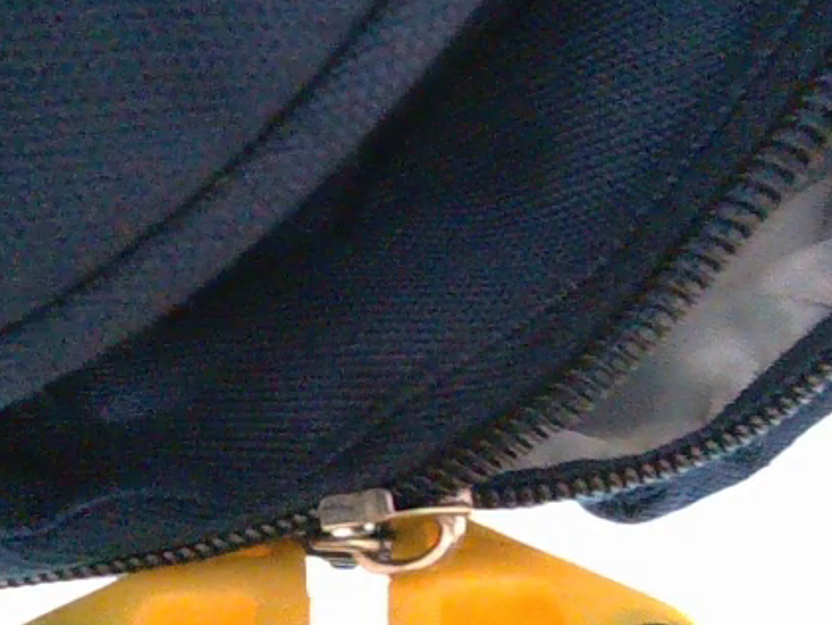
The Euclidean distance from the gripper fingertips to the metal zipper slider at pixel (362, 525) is 0.7 in.
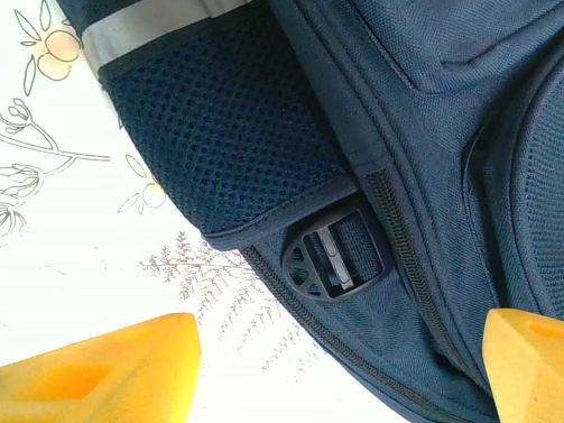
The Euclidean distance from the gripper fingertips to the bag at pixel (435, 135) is 3.0 in.
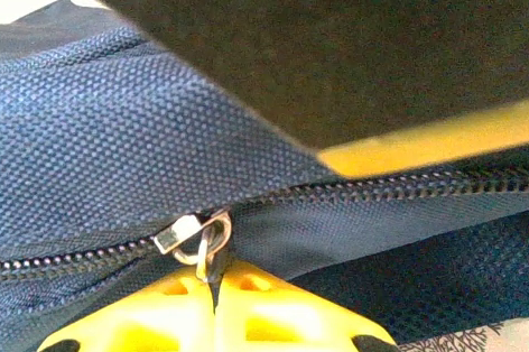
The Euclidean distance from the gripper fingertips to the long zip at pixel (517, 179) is 2.4 in.
